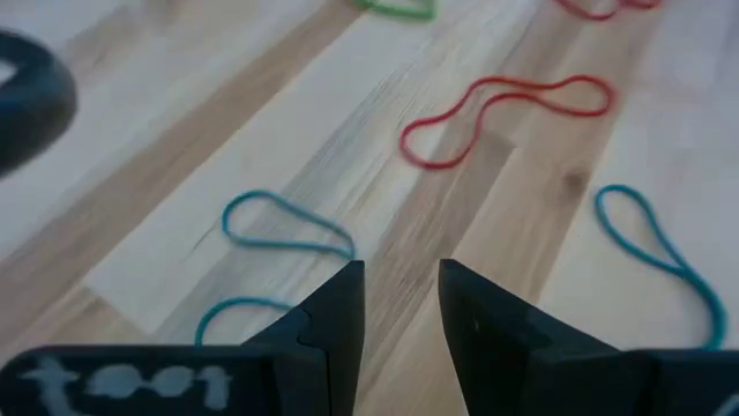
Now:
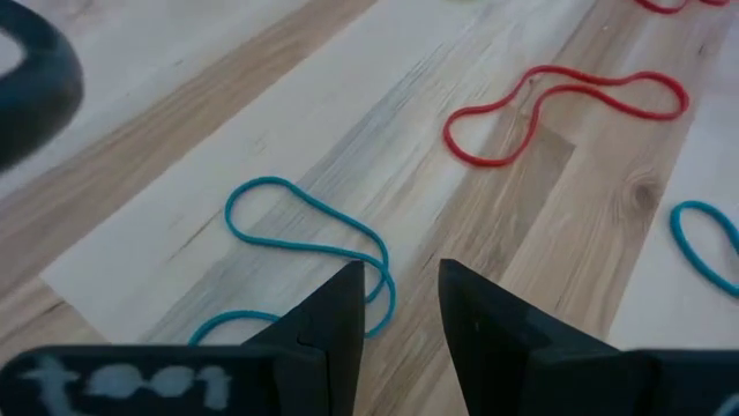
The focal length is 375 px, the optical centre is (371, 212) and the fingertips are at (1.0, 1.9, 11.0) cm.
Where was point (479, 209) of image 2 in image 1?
[431, 205]
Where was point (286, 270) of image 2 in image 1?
[274, 264]
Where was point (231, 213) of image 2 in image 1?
[227, 221]
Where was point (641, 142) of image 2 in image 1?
[572, 137]
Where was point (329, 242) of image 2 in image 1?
[307, 239]
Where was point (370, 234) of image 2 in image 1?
[340, 231]
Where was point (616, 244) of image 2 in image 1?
[547, 225]
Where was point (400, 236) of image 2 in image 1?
[364, 231]
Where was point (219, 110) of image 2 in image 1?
[214, 137]
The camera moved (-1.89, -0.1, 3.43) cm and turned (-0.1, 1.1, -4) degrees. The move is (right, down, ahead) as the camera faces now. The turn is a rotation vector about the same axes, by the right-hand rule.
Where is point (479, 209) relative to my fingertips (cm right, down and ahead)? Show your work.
Same point in image 1: (431, 205)
Lens distortion: small
With the camera's turn undone = (431, 205) rotated by (0.1, -1.1, 4) degrees = (424, 208)
Disparity in x = 424 - 479 = -55 px
Pixels from centre = 424 - 371 = 53 px
Depth = (focal length · move right - pixels from centre · move ahead) / disparity = (375 · (-1.89) - 53 · 3.43) / (-55) = (-708.75 - 181.79) / (-55) = -890.54 / (-55) = 16.2 cm
Right of the camera = (x - centre x) · depth / focal length = (479 - 371) · 16.2 / 375 = 4.7 cm
Down from the camera = (y - centre y) · depth / focal length = (209 - 212) · 16.2 / 375 = -0.1 cm
Offset = (right, down, depth) - fingertips = (4.7, -0.1, 16.2) - (1.0, 1.9, 11.0) = (3.7, -2.0, 5.2) cm
Is that point where the fingertips would close? no
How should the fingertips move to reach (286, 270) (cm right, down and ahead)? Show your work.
Same point in image 1: (274, 264)
Lens distortion: small
With the camera's turn undone = (274, 264) rotated by (0.1, -1.1, 4) degrees = (263, 256)
Disparity in x = 263 - 286 = -23 px
Pixels from centre = 263 - 371 = -108 px
Depth = (focal length · move right - pixels from centre · move ahead) / disparity = (375 · (-1.89) - (-108) · 3.43) / (-23) = (-708.75 - (-370.44)) / (-23) = -338.31 / (-23) = 14.7 cm
Right of the camera = (x - centre x) · depth / focal length = (286 - 371) · 14.7 / 375 = -3.3 cm
Down from the camera = (y - centre y) · depth / focal length = (270 - 212) · 14.7 / 375 = 2.3 cm
Offset = (right, down, depth) - fingertips = (-3.3, 2.3, 14.7) - (1.0, 1.9, 11.0) = (-4.3, 0.4, 3.7) cm
Is that point where the fingertips would close? no
